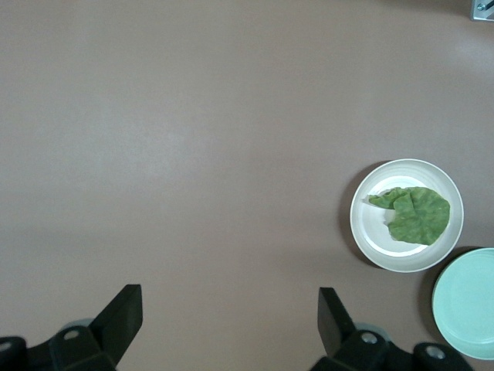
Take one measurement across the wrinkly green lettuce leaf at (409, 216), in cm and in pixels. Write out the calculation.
Physical span ~ 9.7 cm
Edge pixels: (409, 187), (409, 242)
Span in pixels = 242 - 187 = 55 px
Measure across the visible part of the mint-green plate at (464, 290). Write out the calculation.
Physical span ~ 17.4 cm
Edge pixels: (463, 254), (463, 352)
Span in pixels = 352 - 254 = 98 px
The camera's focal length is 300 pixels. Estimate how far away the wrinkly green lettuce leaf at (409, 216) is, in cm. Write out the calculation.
Distance = focal length * physical span / span in pixels = 300 * 9.7 / 55 = 52.9 cm
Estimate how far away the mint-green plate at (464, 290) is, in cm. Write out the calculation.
Distance = focal length * physical span / span in pixels = 300 * 17.4 / 98 = 53.3 cm
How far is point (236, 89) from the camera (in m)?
0.53
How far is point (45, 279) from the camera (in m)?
0.54
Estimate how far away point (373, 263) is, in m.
0.54
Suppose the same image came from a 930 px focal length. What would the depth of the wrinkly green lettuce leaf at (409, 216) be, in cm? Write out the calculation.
Distance = focal length * physical span / span in pixels = 930 * 9.7 / 55 = 164.0 cm
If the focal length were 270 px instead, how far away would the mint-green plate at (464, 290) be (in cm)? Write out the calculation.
Distance = focal length * physical span / span in pixels = 270 * 17.4 / 98 = 47.9 cm
